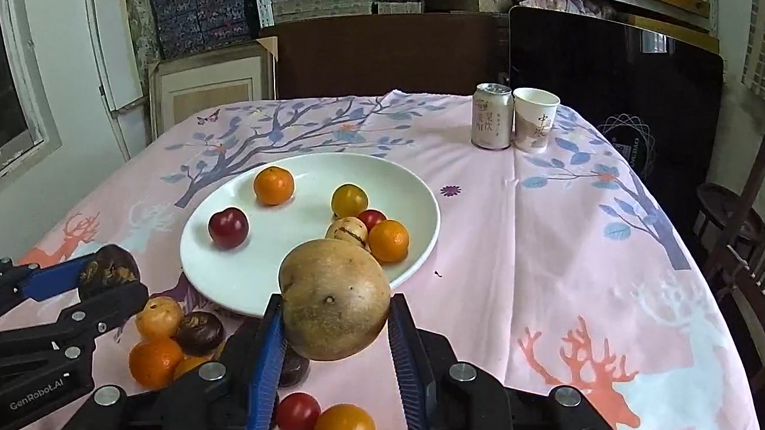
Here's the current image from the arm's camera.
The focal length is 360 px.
The small orange at column 273, row 186 and the white plate: which is further from the camera?
small orange
Can I get the width of the small orange at column 273, row 186, in inches? Digits only.
1.8
How wide is the round tan fruit at column 335, row 288 where the fingers would close on it, in inches? Digits only.
1.4
Estimate how far from the lens the pink patterned cloth is. Measure in inches. Digits only.
10.9
Which is nearer to us in this shot, the round tan fruit at column 335, row 288 or the cherry tomato at column 296, row 417?
round tan fruit
